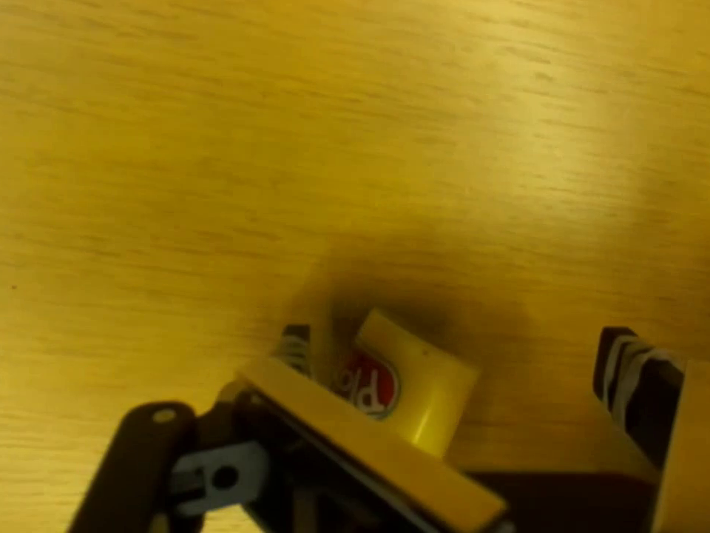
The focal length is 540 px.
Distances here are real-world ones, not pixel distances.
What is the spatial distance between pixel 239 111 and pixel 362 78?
37 millimetres

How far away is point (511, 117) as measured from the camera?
0.169 m

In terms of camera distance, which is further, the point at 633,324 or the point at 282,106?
the point at 633,324

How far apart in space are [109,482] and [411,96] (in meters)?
0.128

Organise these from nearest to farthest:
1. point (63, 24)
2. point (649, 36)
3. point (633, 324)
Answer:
point (63, 24), point (649, 36), point (633, 324)

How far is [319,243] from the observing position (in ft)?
0.566

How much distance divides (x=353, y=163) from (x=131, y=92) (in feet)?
0.217

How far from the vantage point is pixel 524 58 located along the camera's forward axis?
0.538ft

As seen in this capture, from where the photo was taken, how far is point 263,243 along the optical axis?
0.170 metres

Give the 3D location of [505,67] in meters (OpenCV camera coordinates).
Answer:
(0.045, -0.060, 0.164)

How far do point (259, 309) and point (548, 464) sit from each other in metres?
0.128

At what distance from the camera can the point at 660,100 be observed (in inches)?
6.82

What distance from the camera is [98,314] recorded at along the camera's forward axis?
169 millimetres

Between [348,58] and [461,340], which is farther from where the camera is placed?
[461,340]

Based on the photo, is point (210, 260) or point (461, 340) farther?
point (461, 340)

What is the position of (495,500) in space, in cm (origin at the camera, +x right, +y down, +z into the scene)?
(1.9, 3.2, 7.3)

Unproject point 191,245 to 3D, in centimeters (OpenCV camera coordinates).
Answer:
(-5.0, -0.6, 16.7)

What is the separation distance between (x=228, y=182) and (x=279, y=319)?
47mm

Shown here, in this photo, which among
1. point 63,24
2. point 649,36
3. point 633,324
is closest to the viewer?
point 63,24

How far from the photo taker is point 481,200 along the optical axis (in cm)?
17.5

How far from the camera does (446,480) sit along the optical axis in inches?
3.13

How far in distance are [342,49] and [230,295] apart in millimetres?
82

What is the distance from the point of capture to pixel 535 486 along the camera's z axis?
8.9 centimetres
